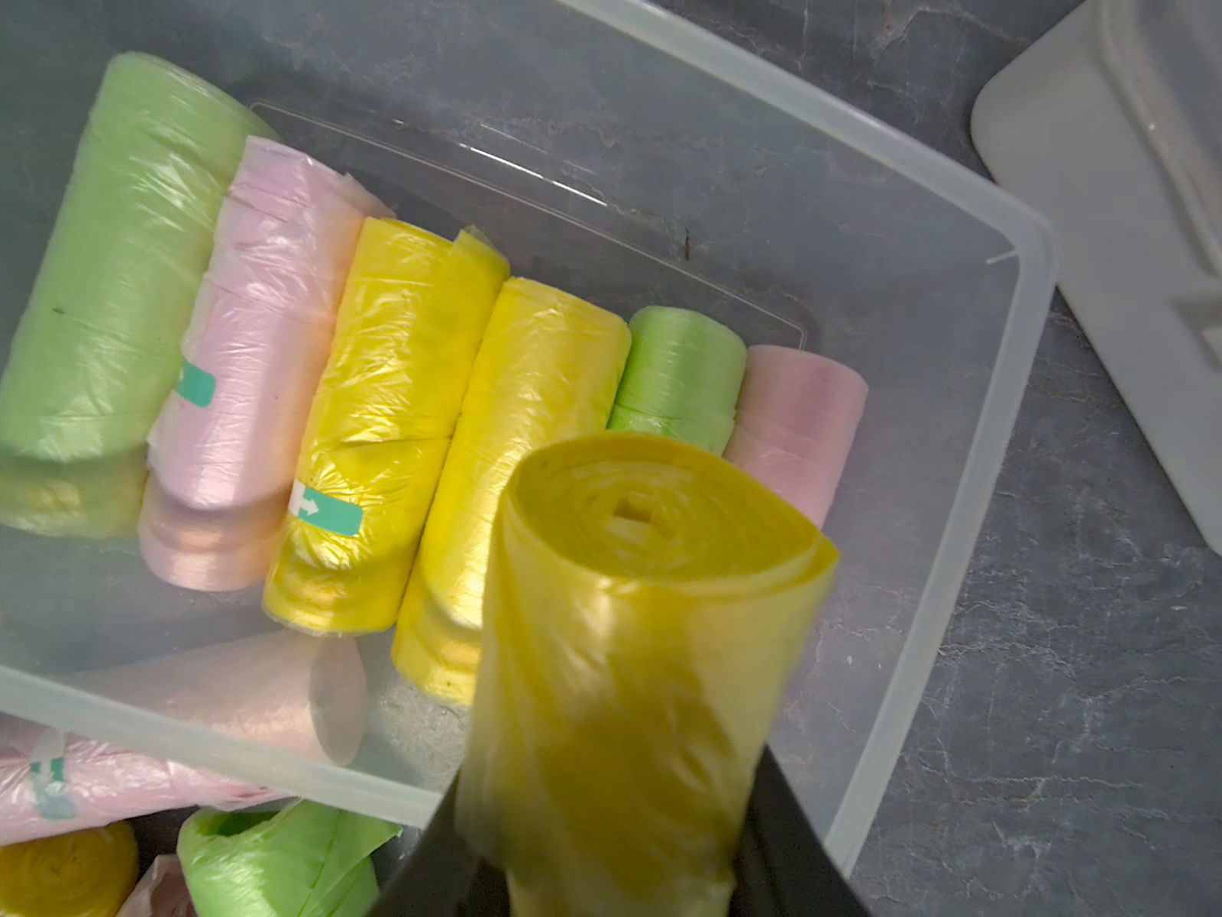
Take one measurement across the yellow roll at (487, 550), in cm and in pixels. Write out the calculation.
True span ~ 13.1 cm
Edge pixels: (439, 696), (573, 296)
Span in pixels = sqrt((573 - 439)**2 + (696 - 296)**2) = 422 px
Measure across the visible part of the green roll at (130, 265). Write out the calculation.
True span ~ 14.0 cm
Edge pixels: (34, 531), (199, 78)
Span in pixels = sqrt((199 - 34)**2 + (531 - 78)**2) = 482 px
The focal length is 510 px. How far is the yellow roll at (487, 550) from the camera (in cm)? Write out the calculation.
Distance from the camera = focal length * true span / span in pixels = 510 * 13.1 / 422 = 15.8 cm
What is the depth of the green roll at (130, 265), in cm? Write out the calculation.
Distance from the camera = focal length * true span / span in pixels = 510 * 14.0 / 482 = 14.8 cm
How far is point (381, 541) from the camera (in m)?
0.172
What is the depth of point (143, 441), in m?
0.169
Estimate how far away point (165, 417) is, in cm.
16.7
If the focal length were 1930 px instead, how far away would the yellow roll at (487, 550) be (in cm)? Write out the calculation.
Distance from the camera = focal length * true span / span in pixels = 1930 * 13.1 / 422 = 59.9 cm
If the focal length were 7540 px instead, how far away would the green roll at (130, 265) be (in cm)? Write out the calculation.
Distance from the camera = focal length * true span / span in pixels = 7540 * 14.0 / 482 = 219.0 cm
